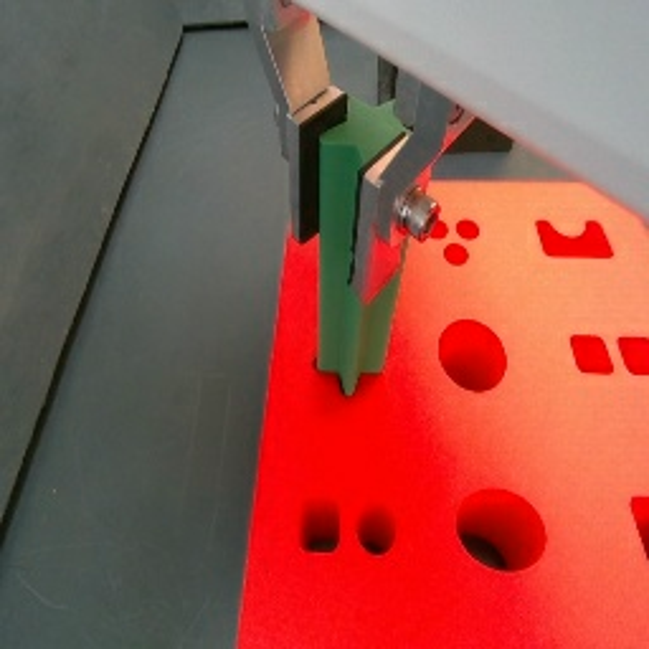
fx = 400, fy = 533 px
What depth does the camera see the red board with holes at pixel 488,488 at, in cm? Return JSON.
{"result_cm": 18.4}
